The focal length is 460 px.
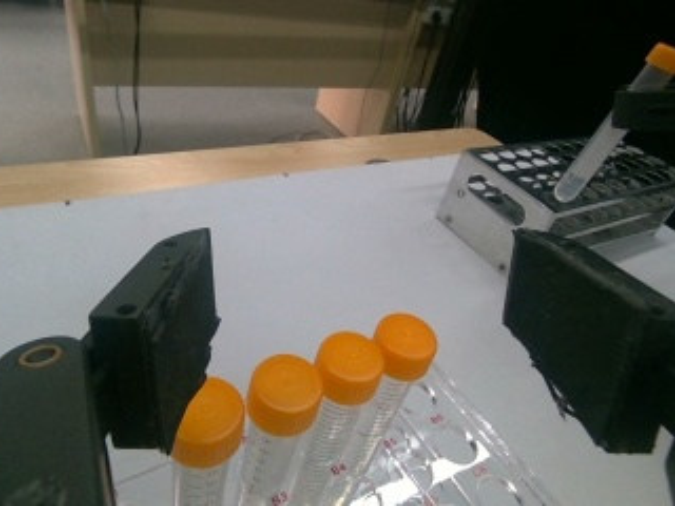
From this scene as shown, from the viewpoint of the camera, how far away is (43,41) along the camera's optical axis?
2499mm

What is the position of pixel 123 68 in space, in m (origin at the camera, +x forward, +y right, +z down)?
(1.354, -0.651, -0.561)

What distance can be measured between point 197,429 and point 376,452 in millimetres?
86

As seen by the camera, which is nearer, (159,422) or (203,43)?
(159,422)

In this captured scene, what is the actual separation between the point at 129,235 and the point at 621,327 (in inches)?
13.35

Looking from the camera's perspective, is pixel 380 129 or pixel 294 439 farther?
pixel 380 129

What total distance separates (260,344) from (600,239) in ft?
1.132

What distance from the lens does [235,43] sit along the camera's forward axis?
1.473 metres

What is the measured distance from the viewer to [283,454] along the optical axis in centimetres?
13.6

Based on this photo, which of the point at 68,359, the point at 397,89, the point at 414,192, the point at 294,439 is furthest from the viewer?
the point at 397,89

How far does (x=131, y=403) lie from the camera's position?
2.73 inches

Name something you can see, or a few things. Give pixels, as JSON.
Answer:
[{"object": "clear plastic rack", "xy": [458, 466]}]

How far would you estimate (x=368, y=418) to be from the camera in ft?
0.536

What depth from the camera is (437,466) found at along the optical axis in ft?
0.577

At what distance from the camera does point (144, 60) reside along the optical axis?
138.0 centimetres

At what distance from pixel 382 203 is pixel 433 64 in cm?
156.4

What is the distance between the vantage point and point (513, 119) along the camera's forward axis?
143.3cm

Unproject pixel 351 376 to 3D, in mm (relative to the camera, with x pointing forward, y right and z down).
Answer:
(134, 4, 36)
